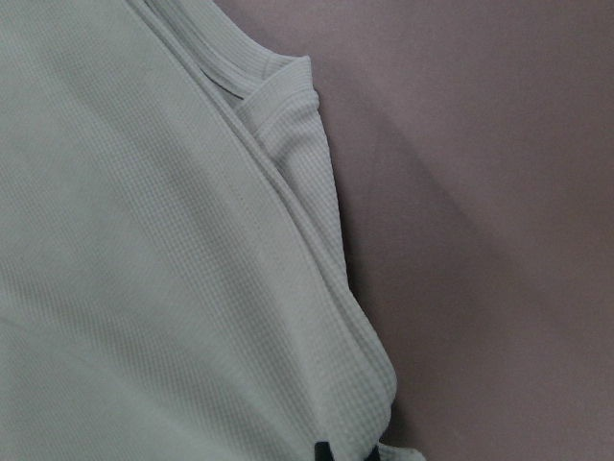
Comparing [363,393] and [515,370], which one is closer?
[363,393]

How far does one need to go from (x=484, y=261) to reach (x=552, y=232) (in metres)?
0.031

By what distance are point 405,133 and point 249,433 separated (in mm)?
145

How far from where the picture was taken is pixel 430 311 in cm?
20.0

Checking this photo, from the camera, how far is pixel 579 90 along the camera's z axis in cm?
19.2

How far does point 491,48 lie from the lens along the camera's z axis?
0.199m

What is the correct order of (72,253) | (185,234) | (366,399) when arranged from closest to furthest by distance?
(366,399), (185,234), (72,253)

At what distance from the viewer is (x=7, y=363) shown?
0.704ft

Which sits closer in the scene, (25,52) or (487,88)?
(487,88)

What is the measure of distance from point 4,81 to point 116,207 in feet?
0.331

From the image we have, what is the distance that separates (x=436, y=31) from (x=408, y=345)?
14.4cm

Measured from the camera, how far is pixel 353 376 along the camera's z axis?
151 millimetres

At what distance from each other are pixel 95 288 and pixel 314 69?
5.75 inches

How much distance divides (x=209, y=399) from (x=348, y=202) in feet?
0.343

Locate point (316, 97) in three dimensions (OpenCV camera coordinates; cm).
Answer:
(0.4, -6.1, 20.6)

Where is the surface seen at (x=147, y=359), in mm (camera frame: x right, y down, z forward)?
(-69, 56, 191)

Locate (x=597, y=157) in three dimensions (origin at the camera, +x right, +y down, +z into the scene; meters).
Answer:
(0.124, -0.031, 0.190)

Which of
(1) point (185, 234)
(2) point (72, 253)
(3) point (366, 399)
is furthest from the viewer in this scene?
(2) point (72, 253)

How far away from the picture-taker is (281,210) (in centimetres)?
18.2

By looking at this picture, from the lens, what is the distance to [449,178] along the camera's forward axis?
200 mm

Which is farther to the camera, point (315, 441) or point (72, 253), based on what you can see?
point (72, 253)

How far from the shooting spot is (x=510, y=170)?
0.642ft

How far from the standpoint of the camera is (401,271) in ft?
0.665
